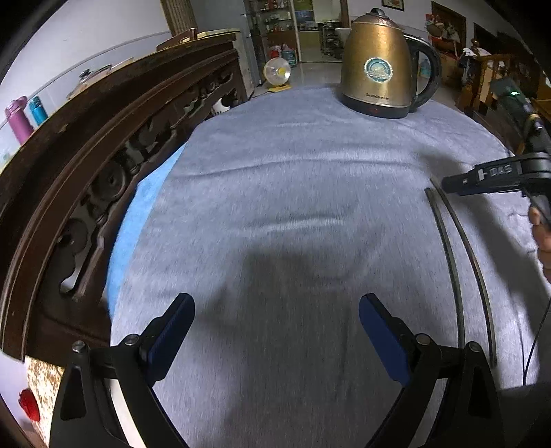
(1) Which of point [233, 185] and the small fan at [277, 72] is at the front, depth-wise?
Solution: Point [233, 185]
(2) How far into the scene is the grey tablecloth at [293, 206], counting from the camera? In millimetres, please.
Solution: Roughly 222 mm
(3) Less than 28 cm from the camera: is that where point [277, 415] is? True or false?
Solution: True
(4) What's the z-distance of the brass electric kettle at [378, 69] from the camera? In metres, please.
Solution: Roughly 0.25 m
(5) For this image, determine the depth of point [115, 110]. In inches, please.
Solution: Roughly 8 in
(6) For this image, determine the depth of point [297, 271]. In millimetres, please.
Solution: Roughly 182 mm
